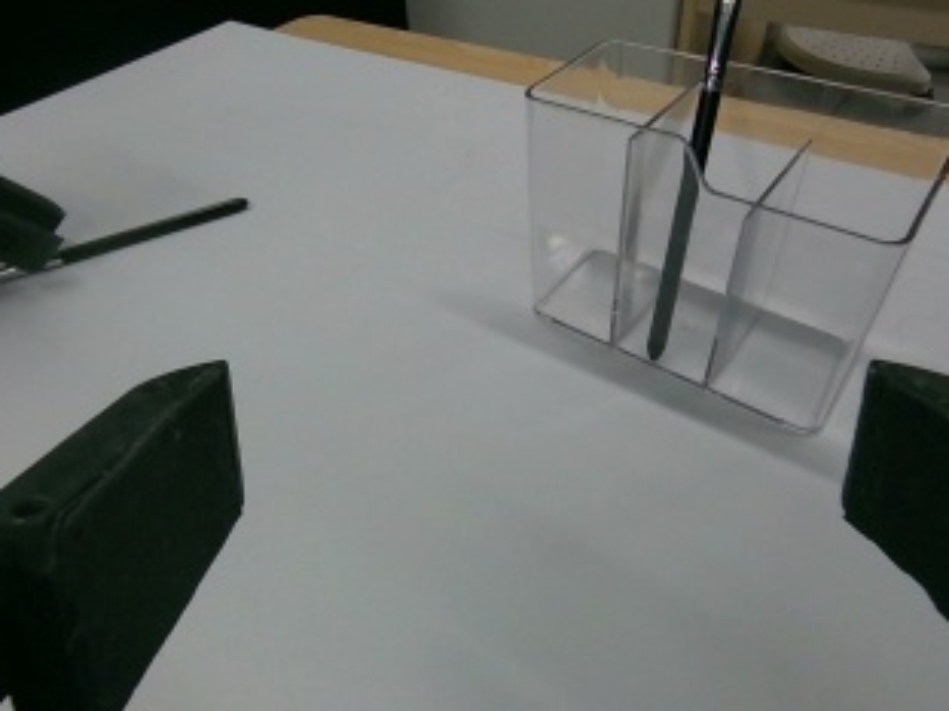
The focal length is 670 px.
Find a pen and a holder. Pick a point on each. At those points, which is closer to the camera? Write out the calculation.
Pen: pixel (233, 205), depth ~ 37.6 cm
Holder: pixel (831, 160), depth ~ 23.4 cm
Depths: 23.4 < 37.6
Closer to the camera: holder
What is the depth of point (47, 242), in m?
0.329
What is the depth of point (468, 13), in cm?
165.5
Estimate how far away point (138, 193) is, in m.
0.401
